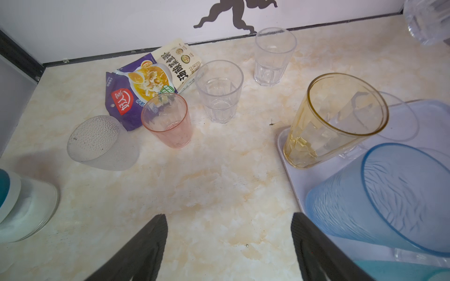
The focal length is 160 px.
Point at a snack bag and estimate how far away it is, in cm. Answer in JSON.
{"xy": [161, 72], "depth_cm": 37.4}
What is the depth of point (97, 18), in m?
0.398
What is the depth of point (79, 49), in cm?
44.4
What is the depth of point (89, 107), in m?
0.357
